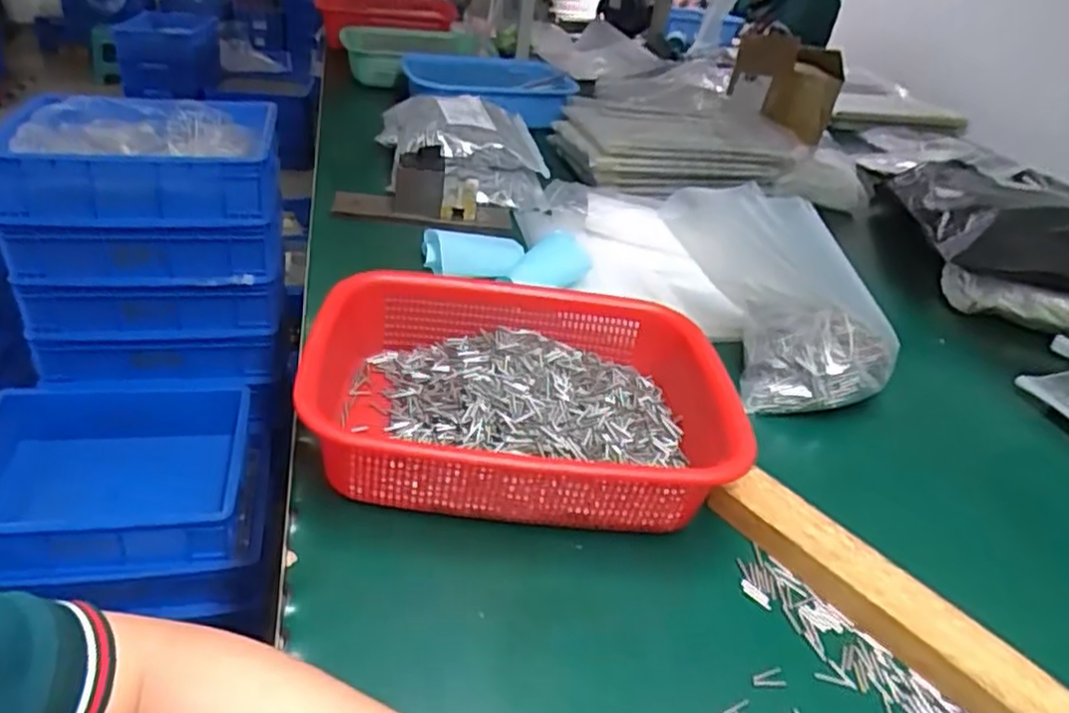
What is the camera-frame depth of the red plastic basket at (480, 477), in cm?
50.4
